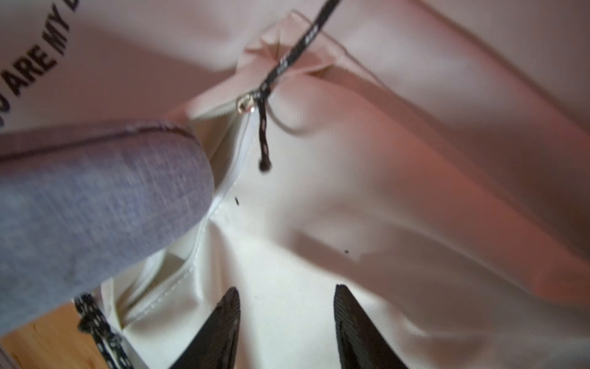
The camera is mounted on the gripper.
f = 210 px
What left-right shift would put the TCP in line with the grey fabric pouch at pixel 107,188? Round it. 6 centimetres to the left.
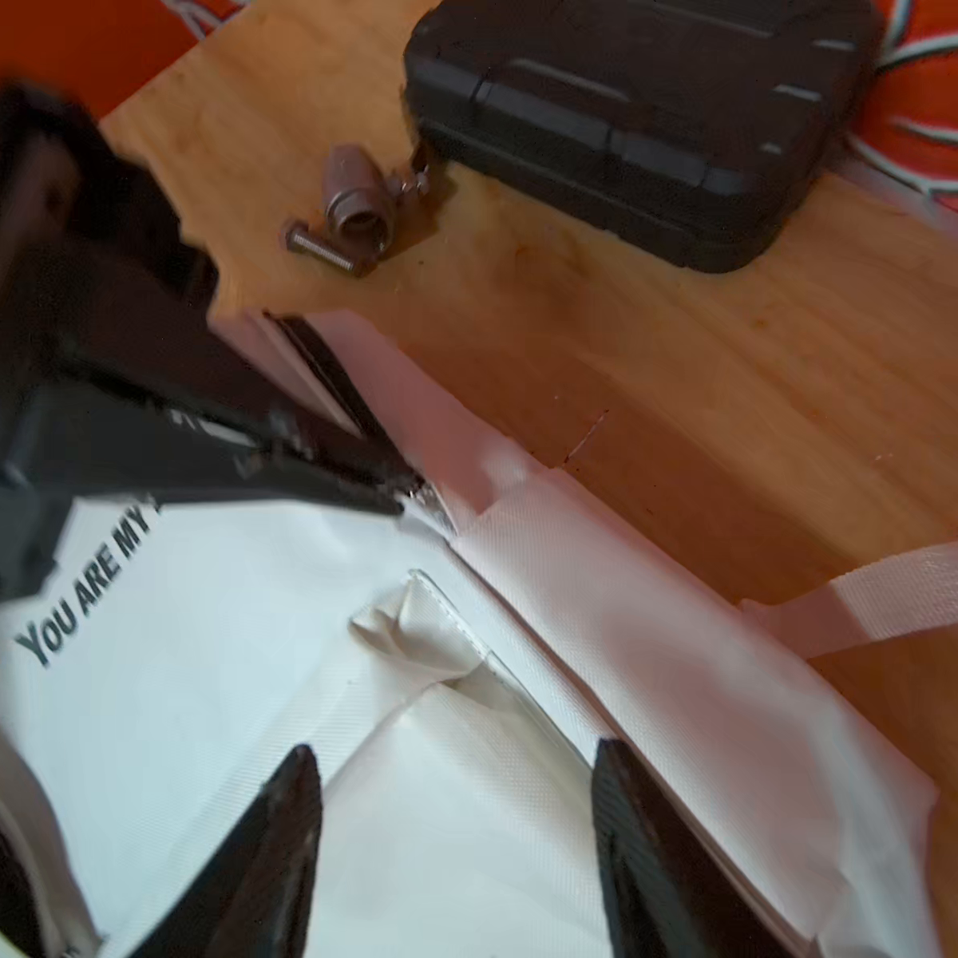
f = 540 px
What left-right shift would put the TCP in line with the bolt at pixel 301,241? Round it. 10 centimetres to the left.
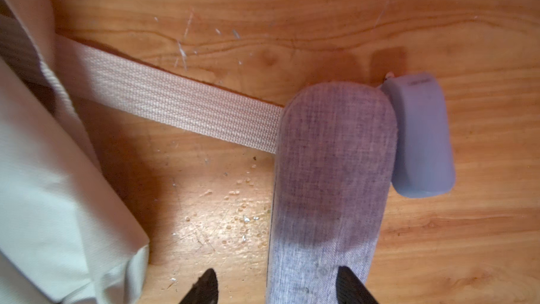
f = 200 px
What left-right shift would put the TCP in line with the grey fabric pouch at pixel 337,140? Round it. 3 centimetres to the right.
